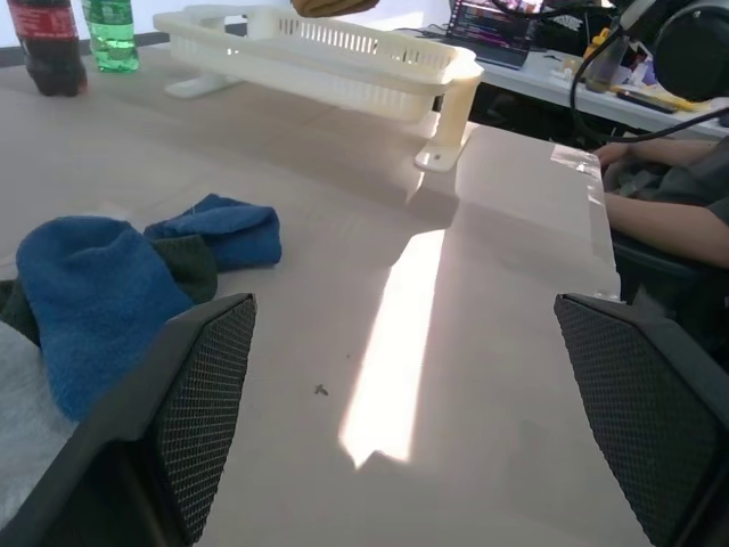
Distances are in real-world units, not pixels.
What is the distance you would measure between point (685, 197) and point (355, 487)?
0.93 meters

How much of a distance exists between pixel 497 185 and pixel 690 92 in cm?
21.0

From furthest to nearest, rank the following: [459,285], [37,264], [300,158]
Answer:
[300,158] → [459,285] → [37,264]

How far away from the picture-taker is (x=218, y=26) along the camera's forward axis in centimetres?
62.0

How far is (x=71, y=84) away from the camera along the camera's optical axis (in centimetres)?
52.9

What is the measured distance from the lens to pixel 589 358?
0.289 ft

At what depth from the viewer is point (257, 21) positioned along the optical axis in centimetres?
67.5

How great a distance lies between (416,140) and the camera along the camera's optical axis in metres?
0.59

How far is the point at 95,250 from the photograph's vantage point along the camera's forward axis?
28.2cm

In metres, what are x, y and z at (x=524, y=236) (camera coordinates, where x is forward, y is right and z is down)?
(0.427, 0.152, -0.039)

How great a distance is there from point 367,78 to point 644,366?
435mm

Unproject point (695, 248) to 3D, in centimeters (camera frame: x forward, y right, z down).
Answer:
(78.7, 58.7, -5.0)

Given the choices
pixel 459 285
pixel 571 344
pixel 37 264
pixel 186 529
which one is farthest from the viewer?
pixel 459 285

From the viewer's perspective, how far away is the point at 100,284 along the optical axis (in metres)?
0.27

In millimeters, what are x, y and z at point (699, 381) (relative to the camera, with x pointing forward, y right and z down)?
(62, 47, 15)

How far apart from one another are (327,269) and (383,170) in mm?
206

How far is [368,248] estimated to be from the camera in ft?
1.21

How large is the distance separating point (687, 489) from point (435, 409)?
0.19m

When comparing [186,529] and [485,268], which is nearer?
[186,529]

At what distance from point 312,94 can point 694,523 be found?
495 millimetres

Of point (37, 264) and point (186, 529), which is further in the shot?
point (37, 264)

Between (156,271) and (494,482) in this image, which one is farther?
(156,271)

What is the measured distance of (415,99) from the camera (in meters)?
0.46
